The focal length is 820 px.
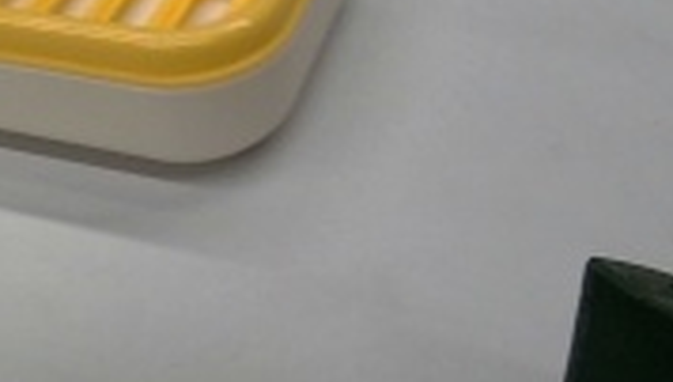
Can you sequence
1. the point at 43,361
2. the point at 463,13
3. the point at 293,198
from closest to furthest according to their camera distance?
the point at 43,361, the point at 293,198, the point at 463,13

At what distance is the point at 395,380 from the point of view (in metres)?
0.144

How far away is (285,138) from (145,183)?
0.108 feet

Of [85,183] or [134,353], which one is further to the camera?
[85,183]

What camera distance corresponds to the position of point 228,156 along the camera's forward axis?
0.593 feet

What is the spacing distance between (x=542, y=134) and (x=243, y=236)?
69mm

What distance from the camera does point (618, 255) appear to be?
0.542 ft

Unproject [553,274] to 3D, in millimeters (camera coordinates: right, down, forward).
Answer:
(39, 16, 162)

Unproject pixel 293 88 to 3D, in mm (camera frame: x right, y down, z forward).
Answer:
(-10, -21, 172)

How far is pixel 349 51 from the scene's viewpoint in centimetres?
20.8

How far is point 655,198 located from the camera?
6.93 inches

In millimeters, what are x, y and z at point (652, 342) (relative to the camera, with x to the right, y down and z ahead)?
(31, 16, 89)

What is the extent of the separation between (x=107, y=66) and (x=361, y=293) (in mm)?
64

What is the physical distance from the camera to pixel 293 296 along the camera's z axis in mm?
155

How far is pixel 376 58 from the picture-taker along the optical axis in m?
0.207

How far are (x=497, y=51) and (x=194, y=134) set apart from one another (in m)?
0.083

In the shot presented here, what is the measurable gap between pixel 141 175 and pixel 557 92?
0.095 m

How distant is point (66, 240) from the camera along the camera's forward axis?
163 mm

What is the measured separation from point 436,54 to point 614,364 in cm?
12.5

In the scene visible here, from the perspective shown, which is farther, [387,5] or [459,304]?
[387,5]

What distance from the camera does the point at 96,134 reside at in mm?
166

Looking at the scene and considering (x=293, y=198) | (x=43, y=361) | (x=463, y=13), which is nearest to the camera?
(x=43, y=361)

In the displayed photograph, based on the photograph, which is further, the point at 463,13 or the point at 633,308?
the point at 463,13
